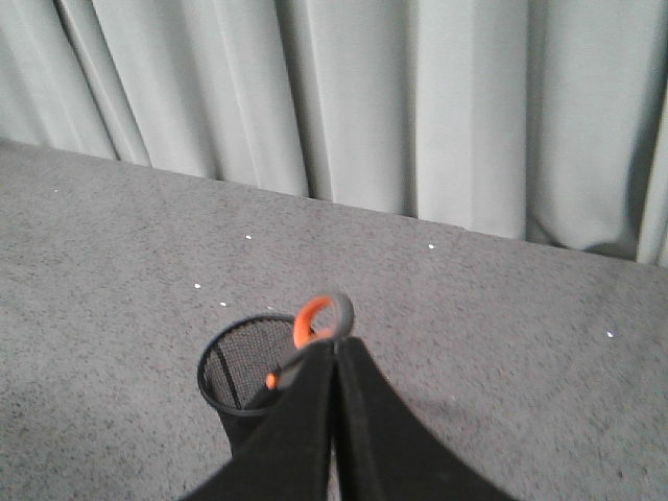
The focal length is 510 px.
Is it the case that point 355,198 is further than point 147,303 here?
Yes

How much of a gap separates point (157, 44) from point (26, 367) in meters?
0.403

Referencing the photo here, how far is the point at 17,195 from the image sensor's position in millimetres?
763

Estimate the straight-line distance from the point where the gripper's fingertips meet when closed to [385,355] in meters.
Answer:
0.368

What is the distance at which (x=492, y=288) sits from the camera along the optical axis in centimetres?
52.9

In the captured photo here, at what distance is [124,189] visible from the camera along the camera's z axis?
0.748m

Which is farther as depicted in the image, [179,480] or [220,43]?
[220,43]

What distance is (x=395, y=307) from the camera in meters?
0.521

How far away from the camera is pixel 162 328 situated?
52.8 centimetres

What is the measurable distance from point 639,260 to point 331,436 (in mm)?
576

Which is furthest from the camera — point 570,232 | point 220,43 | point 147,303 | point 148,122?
point 148,122

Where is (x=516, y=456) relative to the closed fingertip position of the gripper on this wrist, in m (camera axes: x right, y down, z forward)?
(0.134, 0.133, 0.274)

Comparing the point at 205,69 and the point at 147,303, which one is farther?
the point at 205,69

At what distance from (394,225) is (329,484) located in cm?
56.9

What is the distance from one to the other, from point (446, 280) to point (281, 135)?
274 millimetres

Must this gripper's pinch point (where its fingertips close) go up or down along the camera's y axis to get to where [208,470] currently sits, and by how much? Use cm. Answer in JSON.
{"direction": "down", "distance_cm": 14.8}

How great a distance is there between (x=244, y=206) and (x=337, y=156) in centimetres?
15.3

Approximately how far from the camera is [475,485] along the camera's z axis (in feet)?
0.201

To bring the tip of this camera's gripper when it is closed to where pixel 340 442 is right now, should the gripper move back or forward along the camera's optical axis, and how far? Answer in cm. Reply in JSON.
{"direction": "back", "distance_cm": 2.5}

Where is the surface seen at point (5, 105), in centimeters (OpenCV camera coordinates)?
(-56.9, -22.9, 88.3)

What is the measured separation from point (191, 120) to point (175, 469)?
0.470 meters

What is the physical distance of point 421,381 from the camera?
0.449 m

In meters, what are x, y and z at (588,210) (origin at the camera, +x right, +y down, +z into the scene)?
(0.276, -0.032, 0.568)

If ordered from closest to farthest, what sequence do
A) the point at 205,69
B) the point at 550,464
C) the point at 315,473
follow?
the point at 315,473 < the point at 550,464 < the point at 205,69

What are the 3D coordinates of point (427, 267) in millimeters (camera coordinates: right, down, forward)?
(98, 31, 562)

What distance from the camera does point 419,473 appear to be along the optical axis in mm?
64

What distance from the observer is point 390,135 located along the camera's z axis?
593 mm
